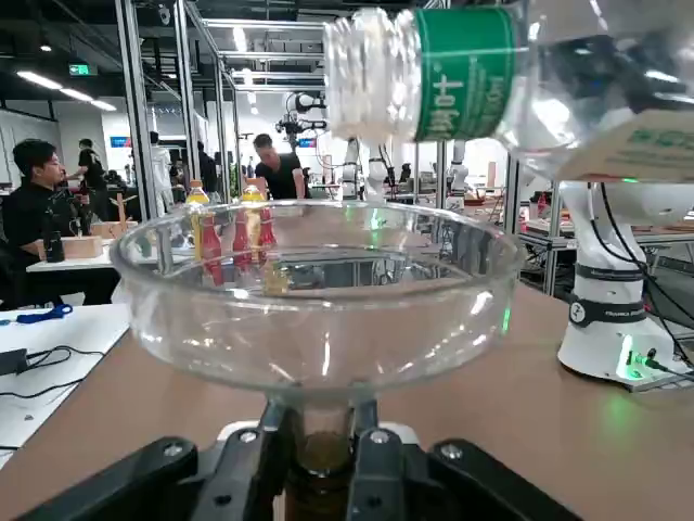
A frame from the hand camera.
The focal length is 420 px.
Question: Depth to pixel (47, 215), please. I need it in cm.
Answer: 184.8 centimeters

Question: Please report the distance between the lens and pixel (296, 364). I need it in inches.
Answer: 3.8 inches

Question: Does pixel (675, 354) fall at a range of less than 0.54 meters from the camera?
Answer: Nope

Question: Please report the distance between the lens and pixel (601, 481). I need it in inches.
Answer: 20.8 inches

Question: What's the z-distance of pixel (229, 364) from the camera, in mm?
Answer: 99 millimeters

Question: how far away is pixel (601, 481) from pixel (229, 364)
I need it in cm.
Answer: 60.7 centimeters

